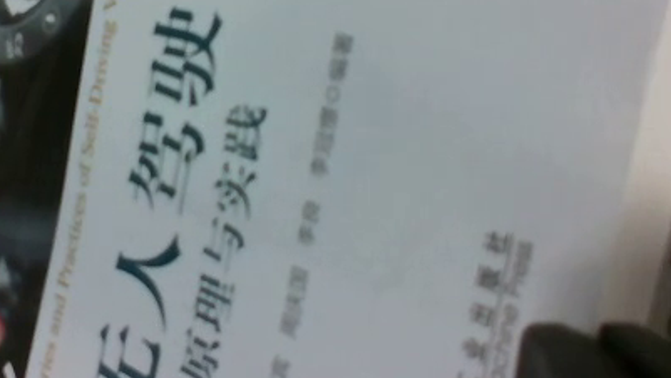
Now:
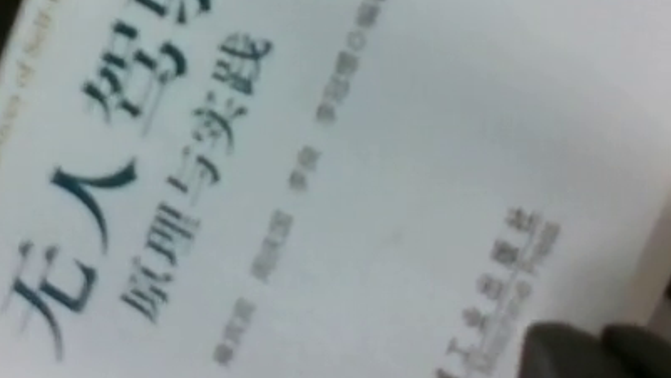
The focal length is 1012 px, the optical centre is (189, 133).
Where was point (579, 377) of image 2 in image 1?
on the gripper
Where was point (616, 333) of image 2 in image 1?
on the gripper
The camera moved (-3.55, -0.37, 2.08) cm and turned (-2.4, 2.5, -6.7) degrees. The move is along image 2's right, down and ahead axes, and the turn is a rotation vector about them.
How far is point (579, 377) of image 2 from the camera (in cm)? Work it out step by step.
Match in image 1: it moves with the camera, so can't triangulate
Depth by eye ~ 10.2 cm
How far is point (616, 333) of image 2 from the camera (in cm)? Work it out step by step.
Match in image 1: it moves with the camera, so can't triangulate
Depth by eye ~ 11.3 cm
